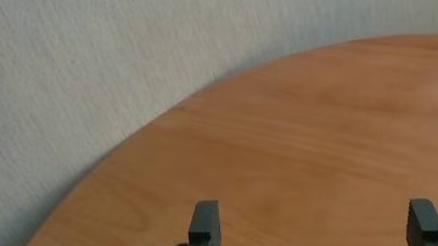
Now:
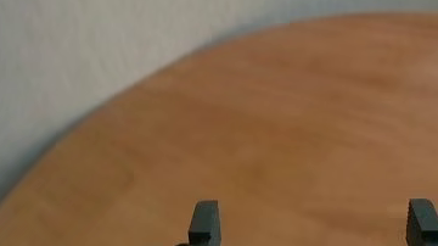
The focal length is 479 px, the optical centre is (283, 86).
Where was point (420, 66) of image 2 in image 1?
[431, 89]
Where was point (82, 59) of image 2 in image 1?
[94, 103]
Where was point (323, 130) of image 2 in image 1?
[335, 163]
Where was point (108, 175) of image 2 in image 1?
[124, 220]
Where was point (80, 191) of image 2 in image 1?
[97, 238]
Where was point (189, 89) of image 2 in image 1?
[201, 126]
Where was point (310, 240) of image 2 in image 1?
out of view
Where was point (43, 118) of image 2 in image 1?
[59, 165]
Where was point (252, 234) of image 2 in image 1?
out of view
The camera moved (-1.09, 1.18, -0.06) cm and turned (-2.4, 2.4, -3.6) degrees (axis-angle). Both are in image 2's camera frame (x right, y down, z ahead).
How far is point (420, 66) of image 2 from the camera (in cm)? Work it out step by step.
In image 1: (431, 89)
Lens distortion: small
Without the rotation = (431, 89) rotated by (2.4, -2.4, 3.6) degrees = (409, 78)
Disparity in y = 78 - 66 = 12 px
Pixels from centre = 78 - 86 = -8 px
Depth = (focal length * move down - pixels from centre * move ahead) / disparity = (479 * 1.18 - (-8) * (-0.06)) / 12 = (565.22 - 0.48) / 12 = 564.74 / 12 = 47.1 cm
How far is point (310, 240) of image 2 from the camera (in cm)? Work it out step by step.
In image 1: out of view, so can't triangulate
Estimated depth ~ 32.4 cm
